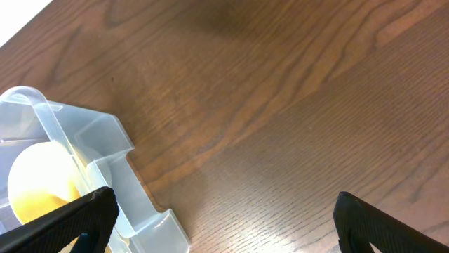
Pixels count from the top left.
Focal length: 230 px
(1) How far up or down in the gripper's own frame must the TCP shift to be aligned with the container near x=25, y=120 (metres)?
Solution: It's 0.028 metres down.
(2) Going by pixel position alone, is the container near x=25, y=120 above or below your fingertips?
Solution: In the picture, the container near x=25, y=120 is above the fingertips.
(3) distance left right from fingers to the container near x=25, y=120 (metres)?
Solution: It comes to 0.221 metres to the left.
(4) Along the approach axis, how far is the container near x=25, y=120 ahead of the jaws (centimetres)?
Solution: The container near x=25, y=120: 15.8 centimetres.
